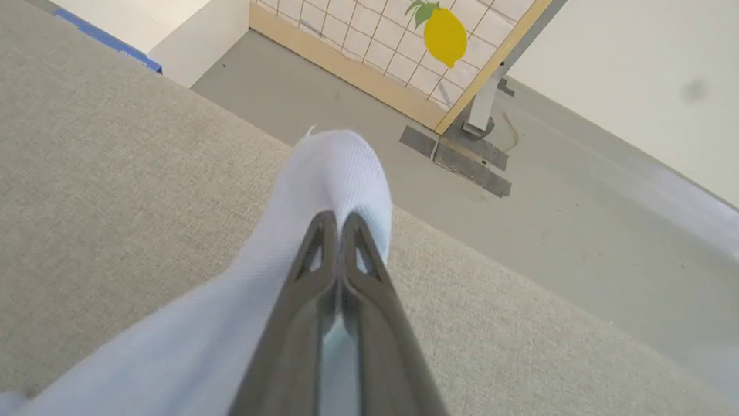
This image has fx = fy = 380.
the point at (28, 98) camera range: 21.5 centimetres
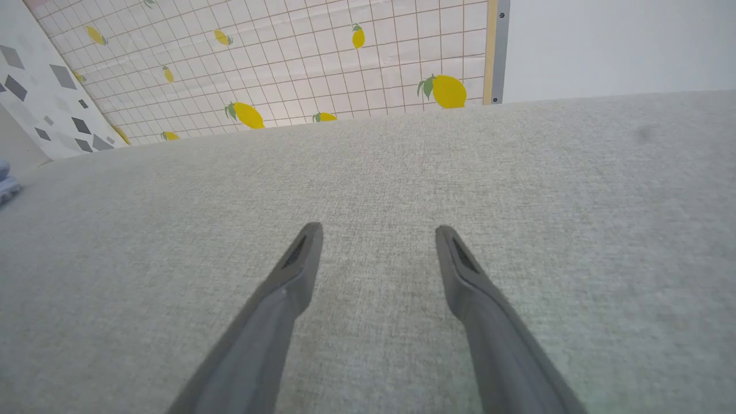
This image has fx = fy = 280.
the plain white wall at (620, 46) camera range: 69.9 centimetres
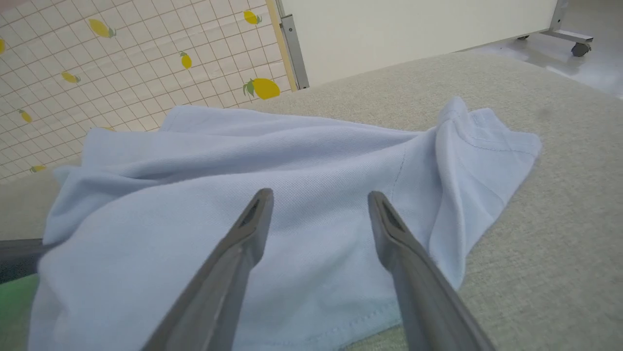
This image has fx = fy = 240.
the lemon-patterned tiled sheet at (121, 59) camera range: 69.7 centimetres
